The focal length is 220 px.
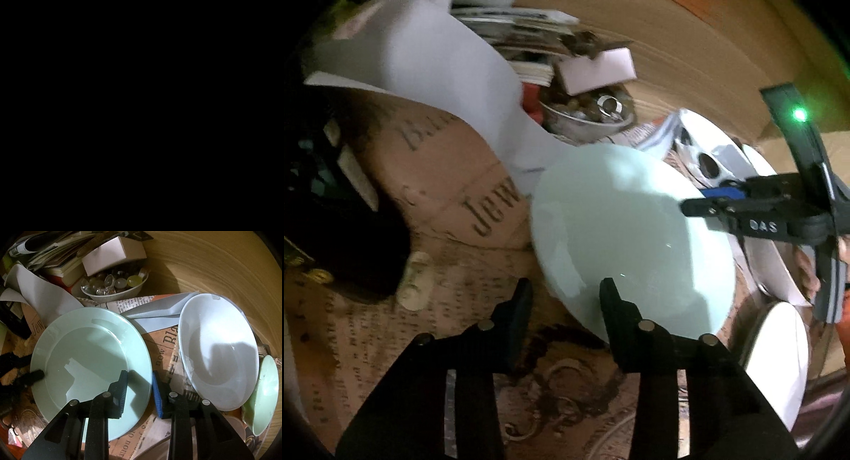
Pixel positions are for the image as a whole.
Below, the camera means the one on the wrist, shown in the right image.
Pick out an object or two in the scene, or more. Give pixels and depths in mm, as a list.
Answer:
- printed newspaper covering [454, 268]: 115 mm
- pale green plate [632, 240]: 157 mm

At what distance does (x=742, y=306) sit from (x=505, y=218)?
0.725ft

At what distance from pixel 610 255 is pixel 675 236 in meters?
0.070

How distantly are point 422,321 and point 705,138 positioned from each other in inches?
15.30

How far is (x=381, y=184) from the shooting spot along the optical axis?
85 mm

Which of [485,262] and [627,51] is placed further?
[627,51]

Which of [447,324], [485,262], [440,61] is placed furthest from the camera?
[485,262]

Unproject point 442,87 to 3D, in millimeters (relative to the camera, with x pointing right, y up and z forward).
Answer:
(-61, 70, 78)

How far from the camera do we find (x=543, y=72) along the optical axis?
125 millimetres

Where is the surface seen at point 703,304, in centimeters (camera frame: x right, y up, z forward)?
(10.6, -5.9, 13.5)

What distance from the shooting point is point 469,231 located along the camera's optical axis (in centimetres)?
11.5

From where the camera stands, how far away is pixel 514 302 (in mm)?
91

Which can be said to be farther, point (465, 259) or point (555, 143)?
point (555, 143)

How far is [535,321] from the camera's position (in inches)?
4.50

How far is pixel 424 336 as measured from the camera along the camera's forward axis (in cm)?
6.0

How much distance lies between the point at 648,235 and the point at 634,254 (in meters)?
0.025

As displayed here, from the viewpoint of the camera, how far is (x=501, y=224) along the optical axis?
0.404 feet

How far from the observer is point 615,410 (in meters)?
0.091
